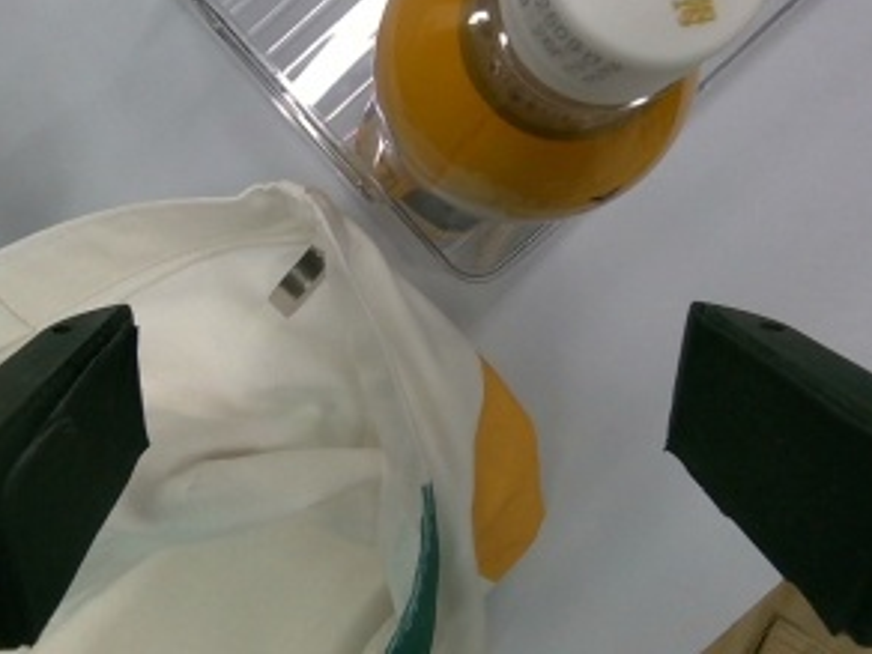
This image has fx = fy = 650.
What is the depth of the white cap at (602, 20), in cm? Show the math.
Physical span ≈ 2.8 cm
Endpoints: (506, 20), (748, 20)
Apparent span = 748 − 506 = 242 px
Distance from the camera = focal length × physical span ÷ apparent span = 650 × 2.8 ÷ 242 = 7.5 cm
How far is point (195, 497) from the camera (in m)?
0.162
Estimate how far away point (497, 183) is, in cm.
11.3
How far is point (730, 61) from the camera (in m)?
0.246
